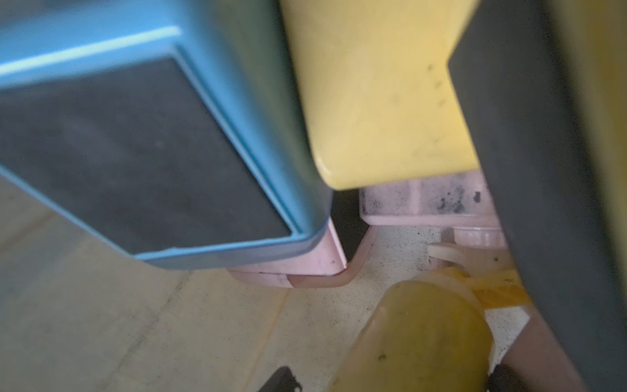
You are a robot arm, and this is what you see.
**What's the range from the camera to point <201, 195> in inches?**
It's roughly 2.5 inches from the lens.

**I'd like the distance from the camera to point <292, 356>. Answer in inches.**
Approximately 7.0 inches.

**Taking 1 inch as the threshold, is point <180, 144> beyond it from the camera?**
yes

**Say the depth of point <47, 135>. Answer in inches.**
Somewhere near 2.4 inches.

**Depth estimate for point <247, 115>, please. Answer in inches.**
Close to 2.1 inches.

